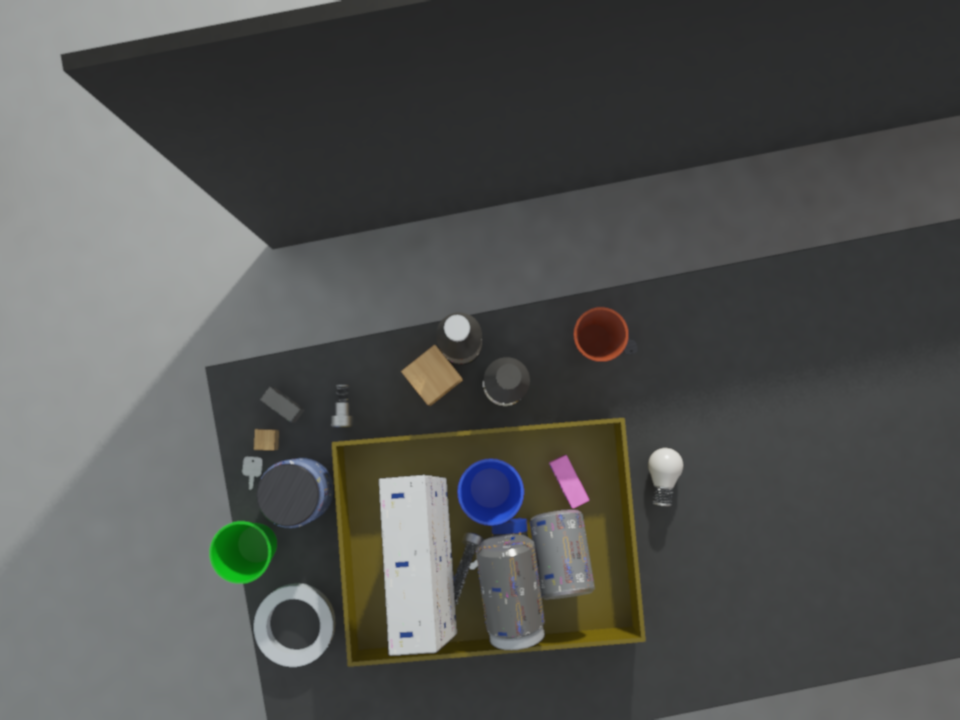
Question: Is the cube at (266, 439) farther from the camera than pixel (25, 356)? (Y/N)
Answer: N

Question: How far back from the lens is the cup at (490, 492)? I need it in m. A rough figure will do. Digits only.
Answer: 1.3

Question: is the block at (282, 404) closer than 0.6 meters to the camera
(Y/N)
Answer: N

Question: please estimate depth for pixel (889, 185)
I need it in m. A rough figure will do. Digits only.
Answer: 2.1

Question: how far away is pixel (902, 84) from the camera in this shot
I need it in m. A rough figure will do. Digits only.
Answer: 1.8

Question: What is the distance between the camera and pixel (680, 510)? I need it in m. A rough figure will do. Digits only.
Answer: 1.3

